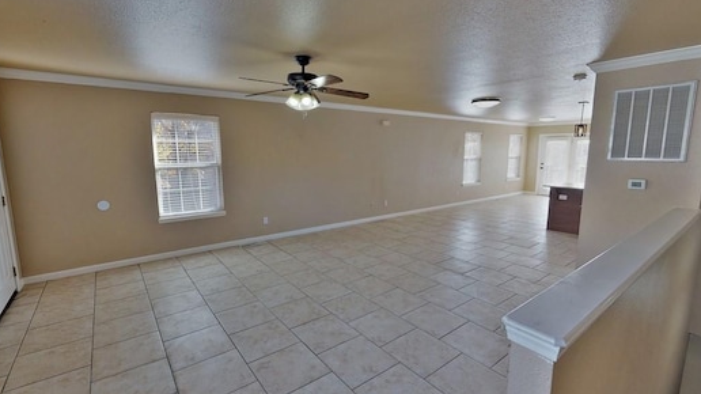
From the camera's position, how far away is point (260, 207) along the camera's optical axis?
5315 millimetres

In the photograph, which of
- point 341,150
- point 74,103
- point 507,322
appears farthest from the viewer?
point 341,150

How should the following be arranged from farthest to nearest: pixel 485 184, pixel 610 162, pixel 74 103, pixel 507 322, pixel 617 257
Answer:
pixel 485 184
pixel 74 103
pixel 610 162
pixel 617 257
pixel 507 322

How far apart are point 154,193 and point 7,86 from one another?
1757mm

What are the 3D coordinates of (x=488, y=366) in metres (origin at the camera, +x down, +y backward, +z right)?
(1.20, -2.33, 0.98)

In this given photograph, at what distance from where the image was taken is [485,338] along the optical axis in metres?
2.65

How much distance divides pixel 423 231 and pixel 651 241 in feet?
14.0

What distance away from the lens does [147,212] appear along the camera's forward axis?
4.40m

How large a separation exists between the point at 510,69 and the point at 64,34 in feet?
12.9

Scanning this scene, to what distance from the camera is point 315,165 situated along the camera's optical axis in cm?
584

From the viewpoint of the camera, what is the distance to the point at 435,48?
9.02 feet

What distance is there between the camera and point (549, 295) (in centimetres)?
110

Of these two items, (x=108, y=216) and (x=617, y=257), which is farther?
(x=108, y=216)

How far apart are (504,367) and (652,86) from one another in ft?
9.26

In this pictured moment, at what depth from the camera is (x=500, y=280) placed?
378cm

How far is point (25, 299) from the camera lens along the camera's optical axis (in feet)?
11.1

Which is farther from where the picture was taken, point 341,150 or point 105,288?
point 341,150

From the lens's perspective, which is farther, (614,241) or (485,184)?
(485,184)

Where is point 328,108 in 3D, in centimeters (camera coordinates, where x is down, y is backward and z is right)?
(-159, -585, -39)

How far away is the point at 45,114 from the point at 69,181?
768 mm

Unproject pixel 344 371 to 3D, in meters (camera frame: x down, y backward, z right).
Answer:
(1.21, -2.29, -0.04)

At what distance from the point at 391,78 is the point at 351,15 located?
6.18 feet

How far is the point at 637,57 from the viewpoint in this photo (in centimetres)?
289
